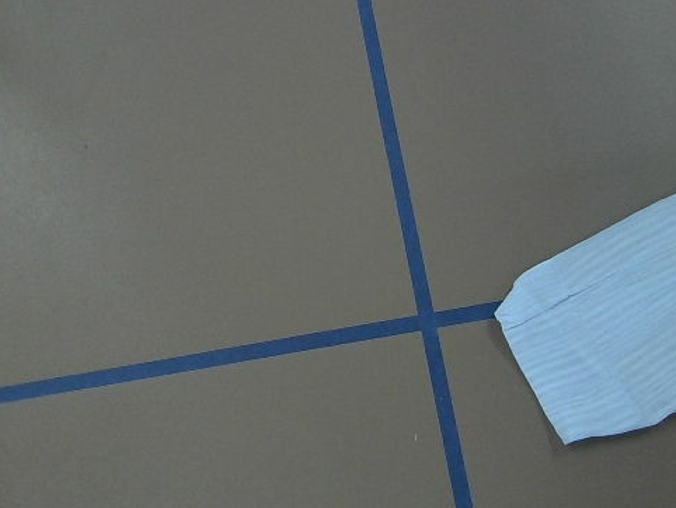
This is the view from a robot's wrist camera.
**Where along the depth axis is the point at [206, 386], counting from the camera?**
41.4 centimeters

